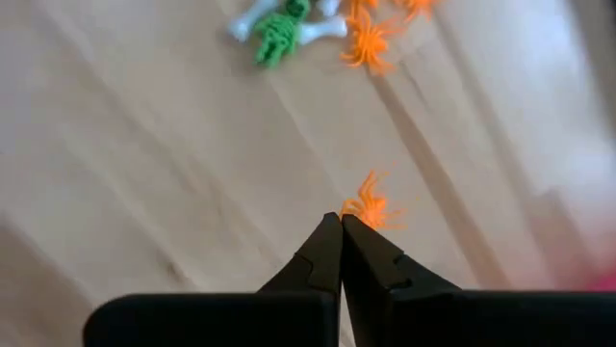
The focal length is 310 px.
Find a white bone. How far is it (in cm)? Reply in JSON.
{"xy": [243, 27], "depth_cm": 14.2}
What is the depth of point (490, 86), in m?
0.17
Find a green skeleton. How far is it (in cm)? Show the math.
Position in the image: (280, 33)
Edge pixels: (258, 22), (297, 37)
Size in the image = sqrt((297 - 258)**2 + (37 - 22)**2) = 42 px
True size ~ 1.9 cm
Distance from the camera = focal length * true size / size in the image = 310 * 1.9 / 42 = 14.0 cm
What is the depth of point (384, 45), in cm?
15.6
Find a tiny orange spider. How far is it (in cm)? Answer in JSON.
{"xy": [371, 206], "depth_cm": 17.2}
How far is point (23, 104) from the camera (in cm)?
13.4
